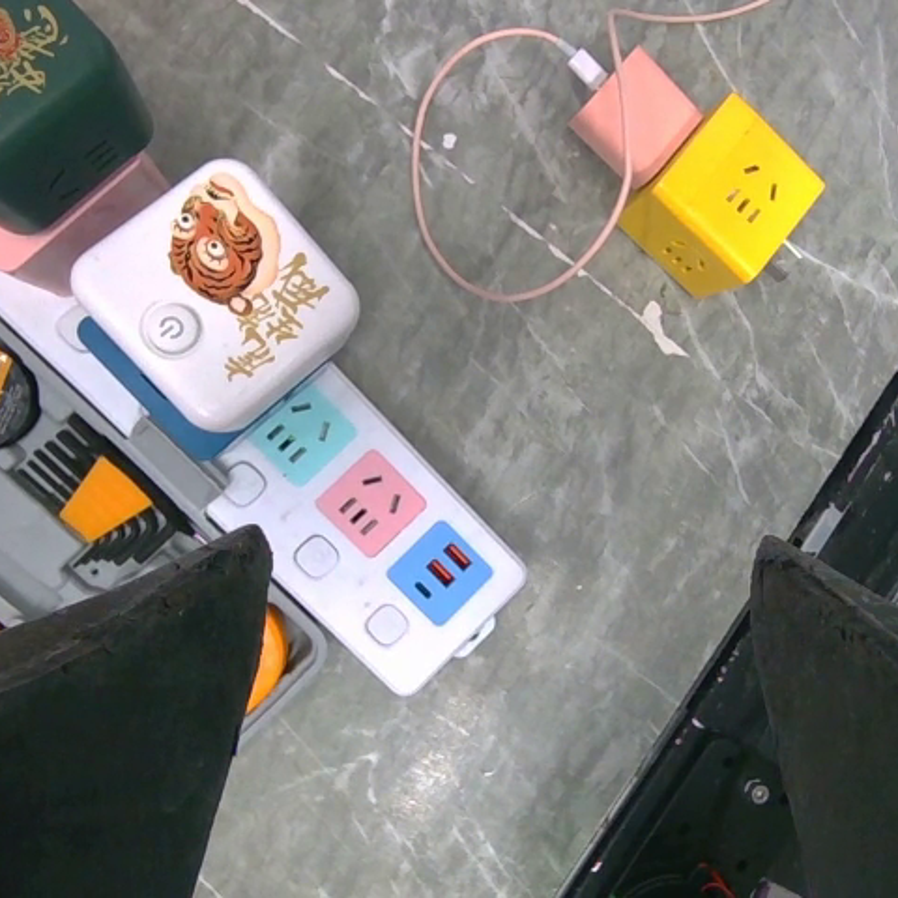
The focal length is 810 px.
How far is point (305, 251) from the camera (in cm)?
21.6
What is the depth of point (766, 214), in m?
0.345
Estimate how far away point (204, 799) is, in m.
0.120
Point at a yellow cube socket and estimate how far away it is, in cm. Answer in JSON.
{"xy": [717, 210], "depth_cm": 34.0}
